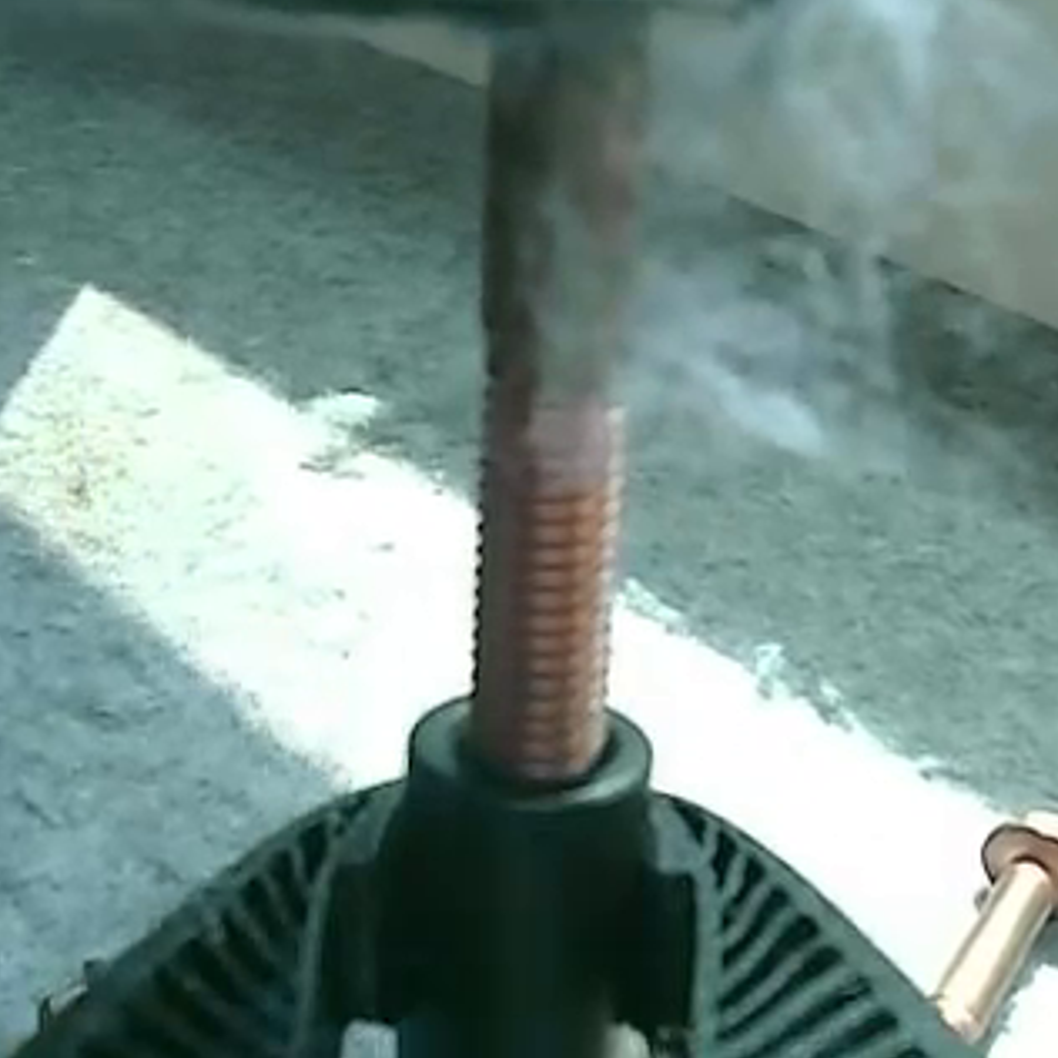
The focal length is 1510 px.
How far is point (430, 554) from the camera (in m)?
0.324
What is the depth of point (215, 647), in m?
0.292
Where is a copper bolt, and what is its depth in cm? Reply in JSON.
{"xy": [567, 92], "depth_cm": 9.1}
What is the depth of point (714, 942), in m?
0.104
